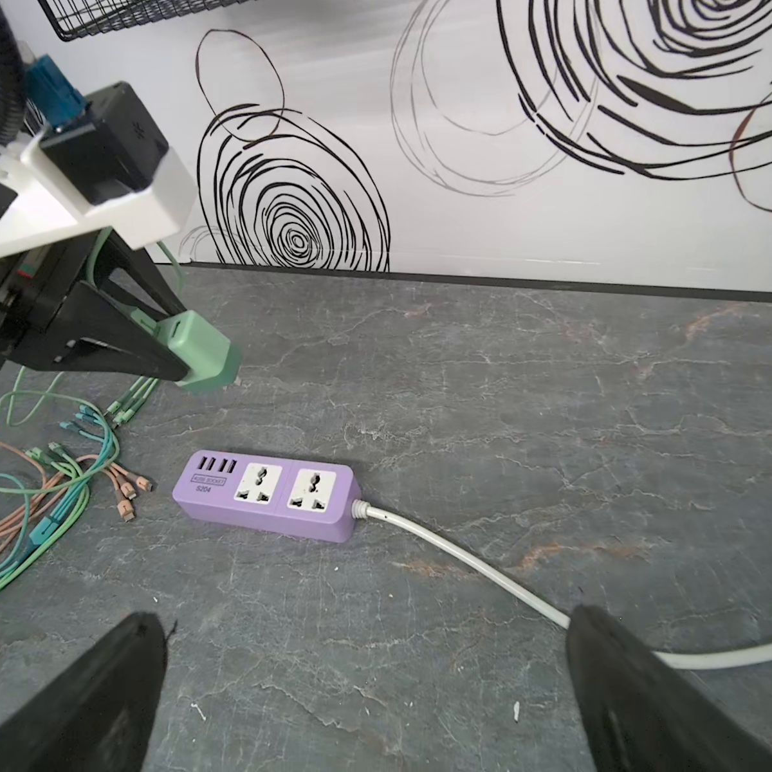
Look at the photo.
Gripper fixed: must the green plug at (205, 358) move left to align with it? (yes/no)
no

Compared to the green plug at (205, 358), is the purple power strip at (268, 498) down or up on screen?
down

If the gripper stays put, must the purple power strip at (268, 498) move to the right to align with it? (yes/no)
yes

